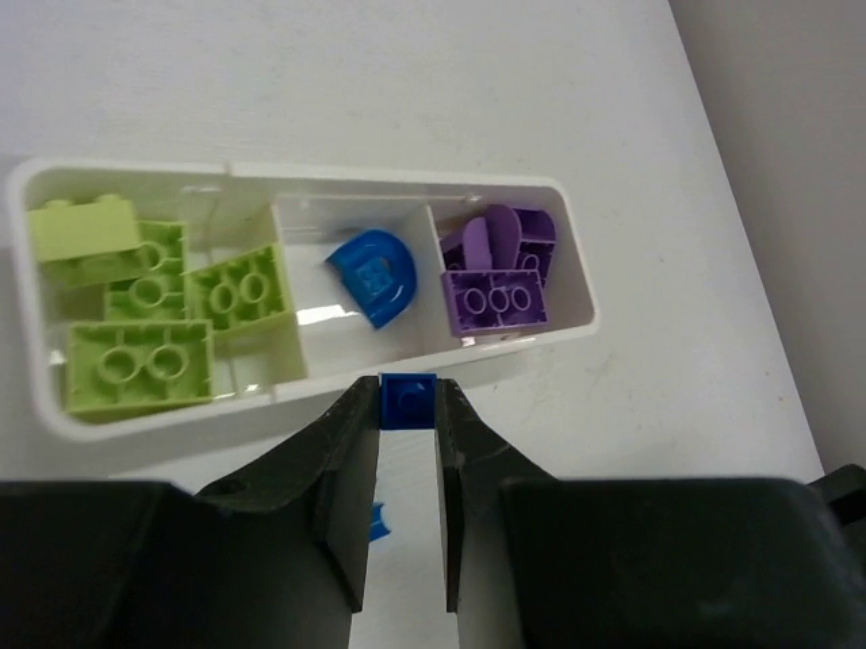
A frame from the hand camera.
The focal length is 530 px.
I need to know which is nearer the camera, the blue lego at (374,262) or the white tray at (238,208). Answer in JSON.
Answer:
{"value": "white tray"}
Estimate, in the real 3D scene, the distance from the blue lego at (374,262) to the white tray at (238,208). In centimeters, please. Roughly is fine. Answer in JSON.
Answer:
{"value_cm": 7}
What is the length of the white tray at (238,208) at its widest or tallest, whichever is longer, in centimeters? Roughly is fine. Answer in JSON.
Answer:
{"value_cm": 27}
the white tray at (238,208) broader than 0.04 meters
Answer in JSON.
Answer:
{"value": true}
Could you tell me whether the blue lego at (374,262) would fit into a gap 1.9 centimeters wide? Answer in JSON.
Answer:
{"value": false}
